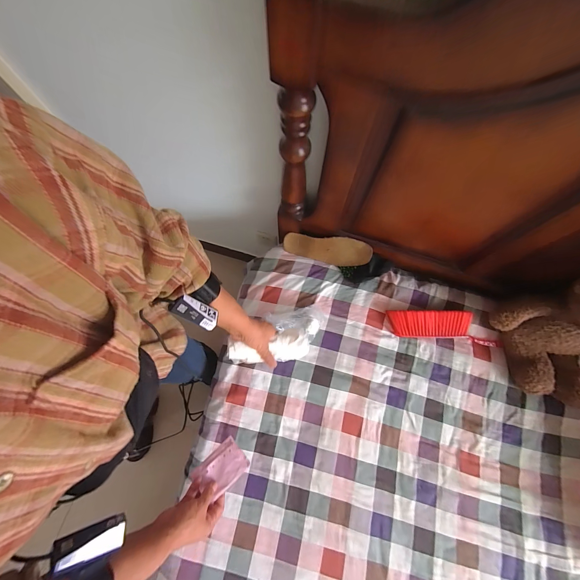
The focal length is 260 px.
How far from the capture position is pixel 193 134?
718 millimetres

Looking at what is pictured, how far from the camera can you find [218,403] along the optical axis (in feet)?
2.29

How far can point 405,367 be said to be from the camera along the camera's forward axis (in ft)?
2.35

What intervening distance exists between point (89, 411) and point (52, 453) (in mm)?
35

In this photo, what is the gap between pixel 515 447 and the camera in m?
0.66

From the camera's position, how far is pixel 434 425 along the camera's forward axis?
2.230 ft

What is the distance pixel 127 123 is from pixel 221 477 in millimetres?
879

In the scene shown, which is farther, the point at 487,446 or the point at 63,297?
the point at 487,446

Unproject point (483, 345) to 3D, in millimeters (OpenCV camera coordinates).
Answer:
(532, 154, 726)

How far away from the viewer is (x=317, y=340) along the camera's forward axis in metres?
0.72

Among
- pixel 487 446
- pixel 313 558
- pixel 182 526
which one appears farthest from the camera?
pixel 487 446

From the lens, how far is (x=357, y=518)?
620mm

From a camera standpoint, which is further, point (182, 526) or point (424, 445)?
point (424, 445)

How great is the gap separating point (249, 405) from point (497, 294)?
2.400 ft

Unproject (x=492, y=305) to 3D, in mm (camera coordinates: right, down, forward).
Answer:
(568, 44, 741)

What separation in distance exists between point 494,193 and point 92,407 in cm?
67.2

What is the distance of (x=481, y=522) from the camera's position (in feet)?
2.02

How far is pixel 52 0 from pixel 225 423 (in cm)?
91.2

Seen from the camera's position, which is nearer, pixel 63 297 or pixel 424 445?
pixel 63 297

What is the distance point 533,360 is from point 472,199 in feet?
1.52

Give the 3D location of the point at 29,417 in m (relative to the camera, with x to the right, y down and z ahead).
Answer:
(-0.180, 0.088, 0.182)

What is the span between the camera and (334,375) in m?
0.71

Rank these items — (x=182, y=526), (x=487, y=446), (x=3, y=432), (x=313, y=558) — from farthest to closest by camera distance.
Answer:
(x=487, y=446) > (x=313, y=558) > (x=182, y=526) > (x=3, y=432)
